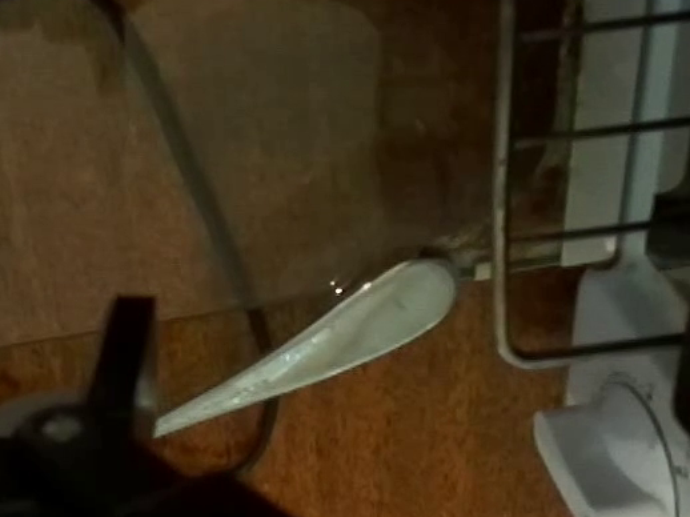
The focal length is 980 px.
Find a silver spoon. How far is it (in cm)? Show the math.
Position in the image: (329, 347)
Edge pixels: (195, 426), (459, 270)
Size in the image = √((459 - 195)² + (426 - 270)²) = 307 px
Real size ≈ 9.1 cm
Distance = focal length × real size / size in the image = 980 × 9.1 / 307 = 29.0 cm
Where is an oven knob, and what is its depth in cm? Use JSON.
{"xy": [610, 467], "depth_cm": 24.9}
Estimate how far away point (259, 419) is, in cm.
29.9
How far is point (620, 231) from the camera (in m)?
0.23
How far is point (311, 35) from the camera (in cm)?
23.6
